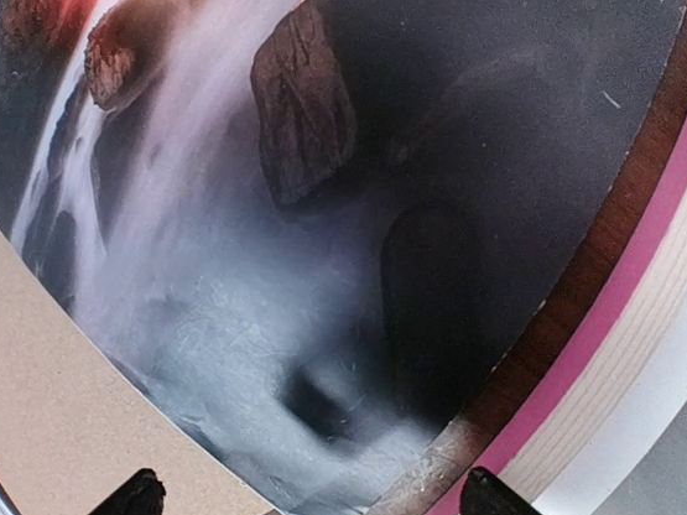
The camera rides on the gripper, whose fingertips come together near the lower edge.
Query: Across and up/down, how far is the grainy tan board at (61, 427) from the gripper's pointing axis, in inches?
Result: Left: 4.7 in, down: 1.9 in
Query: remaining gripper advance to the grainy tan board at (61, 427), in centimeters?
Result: 6.2 cm
